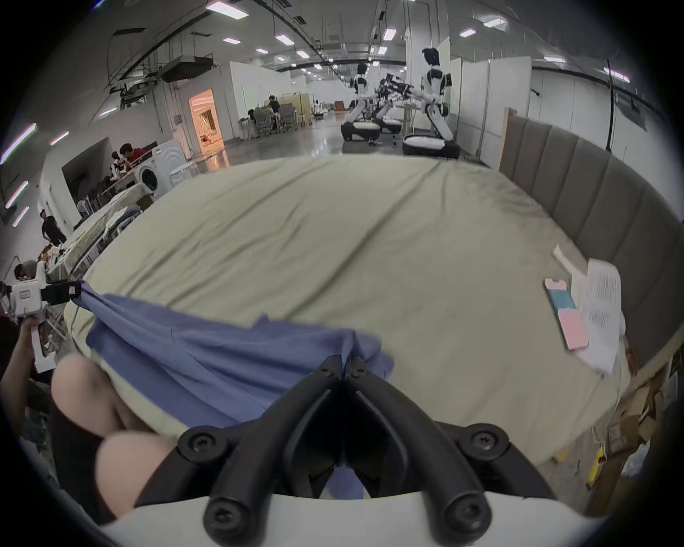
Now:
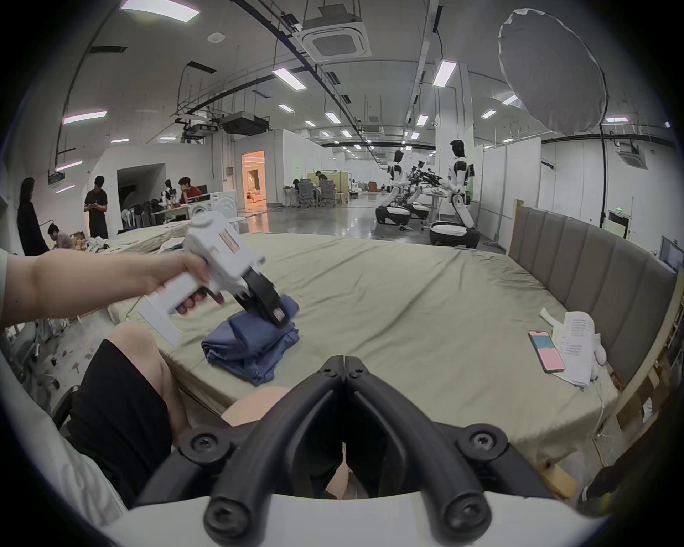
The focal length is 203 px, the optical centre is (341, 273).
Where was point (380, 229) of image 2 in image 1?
[347, 146]
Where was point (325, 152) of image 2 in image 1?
[282, 77]
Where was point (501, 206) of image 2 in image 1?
[483, 121]
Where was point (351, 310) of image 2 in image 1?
[275, 260]
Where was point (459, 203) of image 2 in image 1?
[434, 114]
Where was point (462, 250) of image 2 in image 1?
[442, 161]
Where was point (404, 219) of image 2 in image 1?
[374, 134]
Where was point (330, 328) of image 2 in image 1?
[239, 299]
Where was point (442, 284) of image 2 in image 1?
[417, 204]
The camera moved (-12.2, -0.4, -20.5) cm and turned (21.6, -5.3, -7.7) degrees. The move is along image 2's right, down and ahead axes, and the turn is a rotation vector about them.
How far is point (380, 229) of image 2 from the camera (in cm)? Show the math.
Same point in image 1: (347, 146)
Lens distortion: too large to triangulate
Depth by eye ≈ 396.5 cm
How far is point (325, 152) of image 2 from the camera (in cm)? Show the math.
Same point in image 1: (282, 77)
Lens distortion: too large to triangulate
Depth by eye ≈ 777.5 cm
